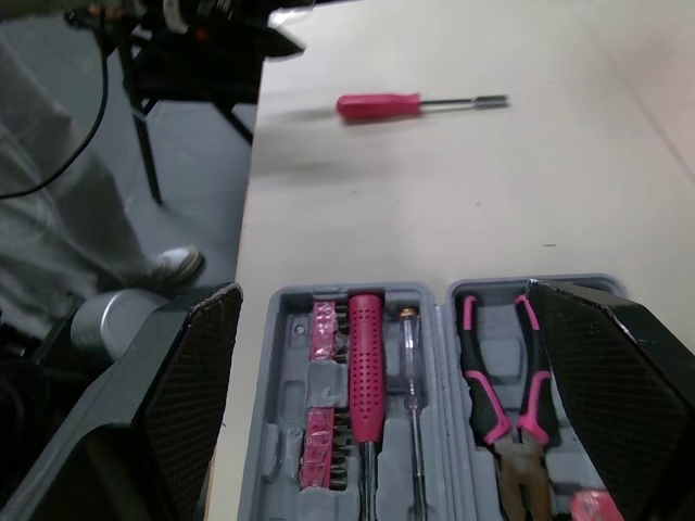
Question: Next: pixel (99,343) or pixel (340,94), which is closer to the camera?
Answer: Pixel (99,343)

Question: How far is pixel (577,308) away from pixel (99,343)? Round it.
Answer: 43 cm

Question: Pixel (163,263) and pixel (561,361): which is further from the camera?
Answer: Pixel (163,263)

